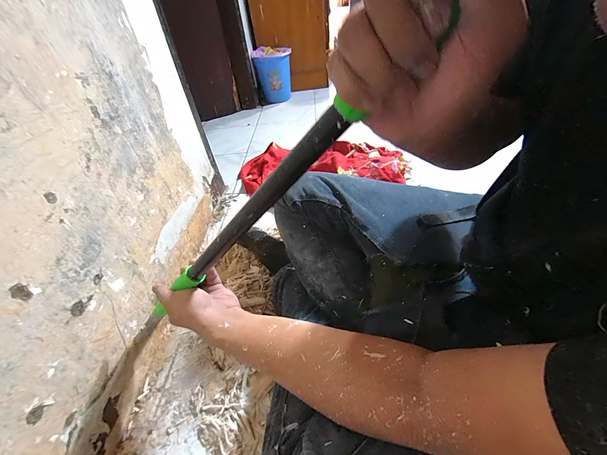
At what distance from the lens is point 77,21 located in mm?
409

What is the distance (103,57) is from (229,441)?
65.0cm

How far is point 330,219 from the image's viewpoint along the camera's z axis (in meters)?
0.474

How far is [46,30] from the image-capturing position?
14.10 inches

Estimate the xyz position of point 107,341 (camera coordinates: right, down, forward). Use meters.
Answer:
(-0.308, 0.179, 0.423)

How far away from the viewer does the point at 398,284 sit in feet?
1.232

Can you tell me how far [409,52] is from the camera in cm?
14.6

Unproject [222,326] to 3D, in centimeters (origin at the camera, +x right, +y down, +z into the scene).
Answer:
(-10.3, 12.5, 34.0)

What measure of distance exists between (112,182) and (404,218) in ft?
1.625

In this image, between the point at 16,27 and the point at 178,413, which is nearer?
the point at 16,27

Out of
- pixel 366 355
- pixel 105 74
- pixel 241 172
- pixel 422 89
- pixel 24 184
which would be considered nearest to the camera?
pixel 422 89

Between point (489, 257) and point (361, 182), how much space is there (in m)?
0.246

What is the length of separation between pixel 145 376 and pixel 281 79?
1.585 m

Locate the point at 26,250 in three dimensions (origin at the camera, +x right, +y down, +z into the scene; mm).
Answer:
(-327, 27, 318)

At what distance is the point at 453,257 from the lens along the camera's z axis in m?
0.388

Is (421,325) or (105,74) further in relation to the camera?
(105,74)

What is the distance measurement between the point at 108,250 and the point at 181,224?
234 mm

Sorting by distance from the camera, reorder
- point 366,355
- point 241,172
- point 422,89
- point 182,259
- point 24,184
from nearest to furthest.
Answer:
point 422,89 < point 366,355 < point 24,184 < point 182,259 < point 241,172

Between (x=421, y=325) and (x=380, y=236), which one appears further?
(x=380, y=236)

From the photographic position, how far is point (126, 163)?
1.608 feet

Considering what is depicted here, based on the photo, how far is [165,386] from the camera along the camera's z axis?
49.1cm

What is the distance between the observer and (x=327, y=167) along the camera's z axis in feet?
3.037

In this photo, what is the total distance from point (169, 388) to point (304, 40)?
1.815 metres
